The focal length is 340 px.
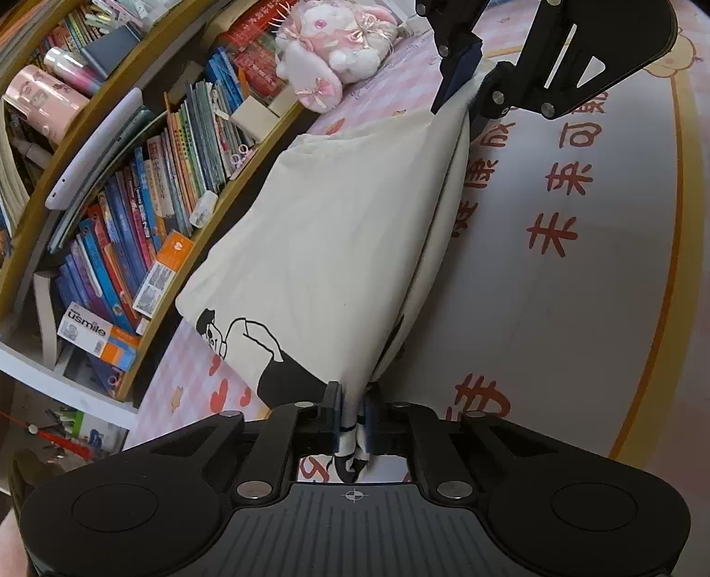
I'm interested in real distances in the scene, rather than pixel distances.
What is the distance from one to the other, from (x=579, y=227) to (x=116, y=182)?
0.605 metres

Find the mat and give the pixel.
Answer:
(584, 312)

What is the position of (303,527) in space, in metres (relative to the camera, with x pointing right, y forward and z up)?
(-0.009, 0.047, -0.040)

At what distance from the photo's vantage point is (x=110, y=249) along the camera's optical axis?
0.463 m

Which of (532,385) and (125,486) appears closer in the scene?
(125,486)

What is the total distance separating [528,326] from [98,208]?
2.003 ft

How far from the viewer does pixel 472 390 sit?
128mm

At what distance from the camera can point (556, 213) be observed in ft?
0.451

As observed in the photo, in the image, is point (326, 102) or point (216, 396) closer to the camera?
point (216, 396)

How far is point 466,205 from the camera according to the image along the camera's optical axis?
0.181m

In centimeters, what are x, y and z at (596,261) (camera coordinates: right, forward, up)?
(9.7, 11.3, 1.2)

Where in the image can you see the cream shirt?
(318, 246)

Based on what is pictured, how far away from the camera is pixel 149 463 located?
0.059 metres

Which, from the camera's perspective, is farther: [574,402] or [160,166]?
[160,166]

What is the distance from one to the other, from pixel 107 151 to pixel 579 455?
1.934ft

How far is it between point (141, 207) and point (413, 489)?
1.905 feet

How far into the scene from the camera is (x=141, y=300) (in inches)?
18.49

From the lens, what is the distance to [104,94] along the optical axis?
1.115ft

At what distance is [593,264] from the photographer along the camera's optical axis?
114mm
